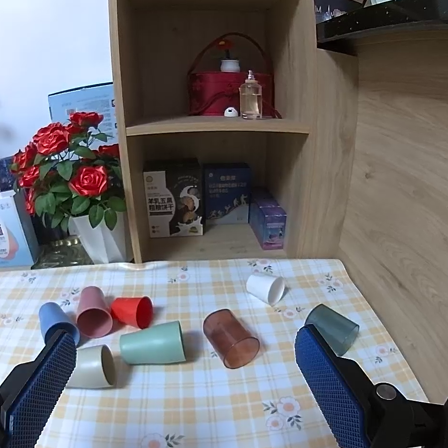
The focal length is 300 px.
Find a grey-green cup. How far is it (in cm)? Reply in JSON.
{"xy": [339, 330], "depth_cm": 45.9}
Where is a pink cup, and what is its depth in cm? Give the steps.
Location: (93, 316)
Endpoints: (82, 289), (100, 337)
Apparent size = √((100 - 82)² + (337 - 289)²) = 51 px
Physical size ≈ 10.5 cm
Depth = focal length · physical size / apparent size = 300 · 10.5 / 51 = 61.8 cm
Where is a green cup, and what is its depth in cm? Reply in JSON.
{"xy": [159, 343], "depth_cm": 46.7}
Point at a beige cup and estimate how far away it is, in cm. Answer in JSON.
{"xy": [96, 367], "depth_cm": 41.7}
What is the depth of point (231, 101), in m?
0.72
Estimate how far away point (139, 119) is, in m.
0.70
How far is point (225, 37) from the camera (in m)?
0.71
